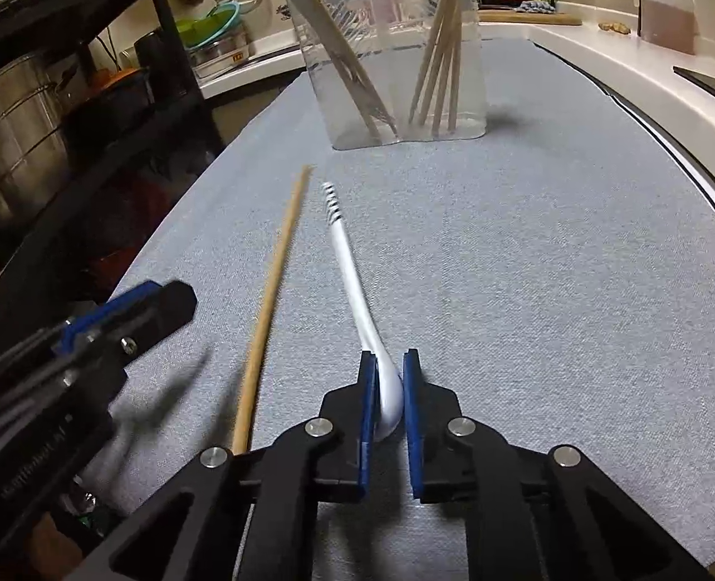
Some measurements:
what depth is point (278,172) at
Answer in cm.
28.8

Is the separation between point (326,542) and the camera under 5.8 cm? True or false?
False

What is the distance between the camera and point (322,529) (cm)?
9.7

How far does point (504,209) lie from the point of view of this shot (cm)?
18.2

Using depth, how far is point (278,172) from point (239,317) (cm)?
16.4

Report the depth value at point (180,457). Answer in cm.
12.7

